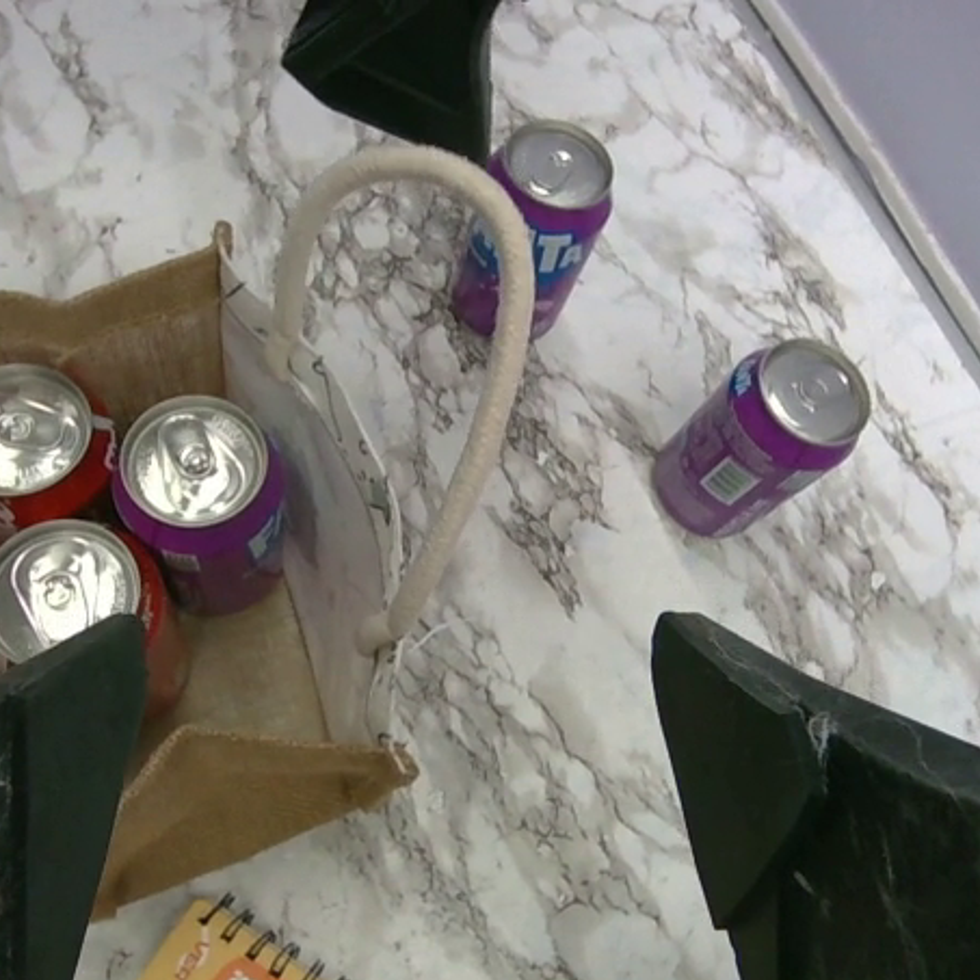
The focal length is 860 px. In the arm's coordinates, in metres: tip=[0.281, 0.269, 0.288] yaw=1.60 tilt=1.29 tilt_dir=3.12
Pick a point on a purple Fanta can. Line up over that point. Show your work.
Purple Fanta can: pixel (788, 416)
Going straight down, the gripper lands at: (341, 740)
Gap right in the picture ≈ 0.194 m
Gap up in the picture ≈ 0.145 m
Picture right, in the arm's axes = (cos(yaw), sin(yaw)) = (cos(1.60), sin(1.60)) = (-0.029, 1.000)
Picture up, in the arm's axes = (-sin(yaw), cos(yaw)) = (-1.000, -0.029)
Move = gap right × picture right + gap up × picture up = 0.194 × (-0.029, 1.000) + 0.145 × (-1.000, -0.029) = (-0.151, 0.190) m
Target = tip + move = (0.281, 0.269) + (-0.151, 0.190) = (0.130, 0.459) m
Distance to move = √((-0.151)² + 0.190²) = 0.243 m
Lined up before the move (within 0.02 m)? 0.243 ≥ 0.02, so no
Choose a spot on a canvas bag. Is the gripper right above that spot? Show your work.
Canvas bag: pixel (273, 747)
Going straight down, the gripper lands at: (341, 740)
Gap right in the picture ≈ -0.020 m
Gap up in the picture ≈ -0.002 m
Picture right, in the arm's axes = (cos(yaw), sin(yaw)) = (cos(1.60), sin(1.60)) = (-0.029, 1.000)
Picture up, in the arm's axes = (-sin(yaw), cos(yaw)) = (-1.000, -0.029)
Move = gap right × picture right + gap up × picture up = -0.020 × (-0.029, 1.000) + (-0.002) × (-1.000, -0.029) = (0.003, -0.020) m
Target = tip + move = (0.281, 0.269) + (0.003, -0.020) = (0.284, 0.249) m
Distance to move = √(0.003² + (-0.020)²) = 0.02022 m
Lined up (within 0.02 m)? 0.02022 ≥ 0.02, so no
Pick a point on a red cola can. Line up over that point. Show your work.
Red cola can: pixel (29, 444)
Going straight down, the gripper lands at: (341, 740)
Gap right in the picture ≈ -0.115 m
Gap up in the picture ≈ 0.108 m
Picture right, in the arm's axes = (cos(yaw), sin(yaw)) = (cos(1.60), sin(1.60)) = (-0.029, 1.000)
Picture up, in the arm's axes = (-sin(yaw), cos(yaw)) = (-1.000, -0.029)
Move = gap right × picture right + gap up × picture up = -0.115 × (-0.029, 1.000) + 0.108 × (-1.000, -0.029) = (-0.105, -0.118) m
Target = tip + move = (0.281, 0.269) + (-0.105, -0.118) = (0.176, 0.151) m
Distance to move = √((-0.105)² + (-0.118)²) = 0.158 m
Lined up before the move (within 0.02 m)? 0.158 ≥ 0.02, so no
